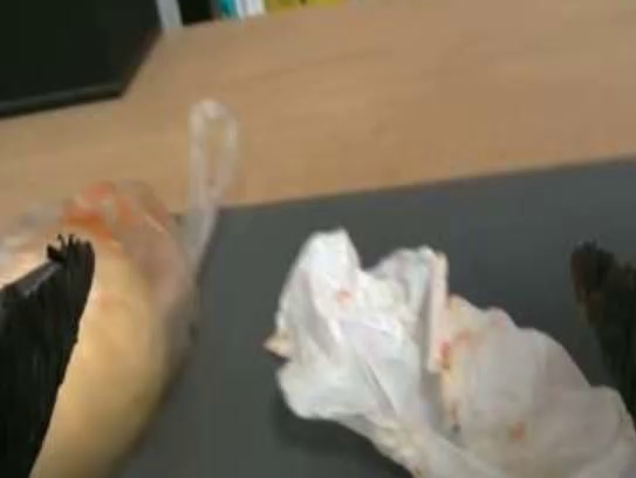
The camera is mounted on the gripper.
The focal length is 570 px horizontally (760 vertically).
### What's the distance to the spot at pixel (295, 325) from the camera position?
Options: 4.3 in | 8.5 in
8.5 in

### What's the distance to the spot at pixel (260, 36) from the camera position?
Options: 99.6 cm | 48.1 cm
48.1 cm

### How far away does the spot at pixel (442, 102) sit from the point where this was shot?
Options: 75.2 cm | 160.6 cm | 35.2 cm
35.2 cm

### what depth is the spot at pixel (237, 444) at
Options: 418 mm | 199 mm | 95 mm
199 mm

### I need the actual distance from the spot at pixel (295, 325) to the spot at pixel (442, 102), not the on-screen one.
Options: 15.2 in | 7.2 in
7.2 in

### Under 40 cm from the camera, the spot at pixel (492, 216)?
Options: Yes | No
Yes

